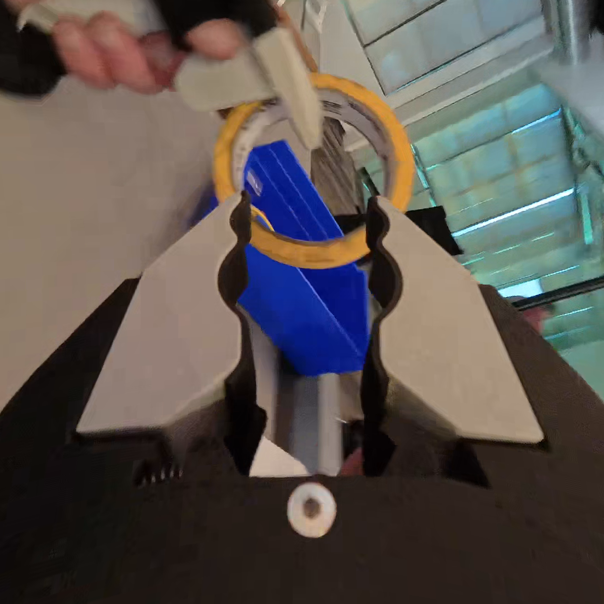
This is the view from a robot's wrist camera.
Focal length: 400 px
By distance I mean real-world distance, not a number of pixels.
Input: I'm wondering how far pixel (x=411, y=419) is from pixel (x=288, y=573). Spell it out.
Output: Thirty-one millimetres
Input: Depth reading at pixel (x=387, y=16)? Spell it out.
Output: Four thousand one hundred fifty-four millimetres
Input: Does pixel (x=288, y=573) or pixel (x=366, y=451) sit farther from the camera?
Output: Pixel (x=366, y=451)
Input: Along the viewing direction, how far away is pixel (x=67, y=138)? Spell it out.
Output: Three hundred thirty-seven millimetres
